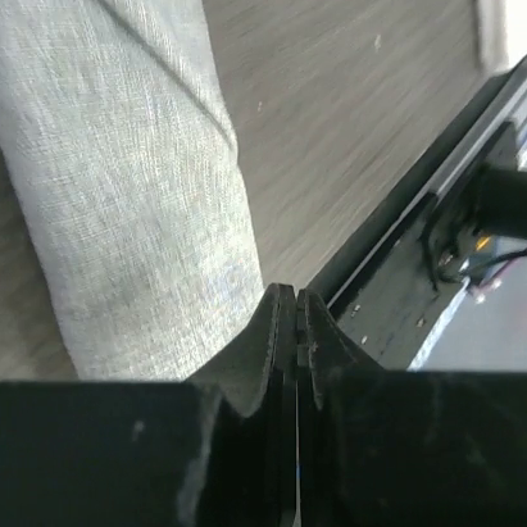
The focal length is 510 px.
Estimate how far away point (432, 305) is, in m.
0.433
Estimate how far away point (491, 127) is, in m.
0.488
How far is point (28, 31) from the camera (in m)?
0.135
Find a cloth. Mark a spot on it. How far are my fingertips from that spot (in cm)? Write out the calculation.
Where the fingertips would meet: at (293, 296), depth ≈ 14.9 cm
Cloth: at (77, 19), depth ≈ 14.3 cm
Ahead = object depth - fingertip depth = 14.3 - 14.9 = -0.6 cm
Right of the fingertips ≈ -6.2 cm
Down from the fingertips ≈ -8.0 cm
Total distance = sqrt(ahead^2 + right^2 + down^2) = sqrt((-0.6)^2 + (-6.2)^2 + (-8.0)^2) = 10.1 cm
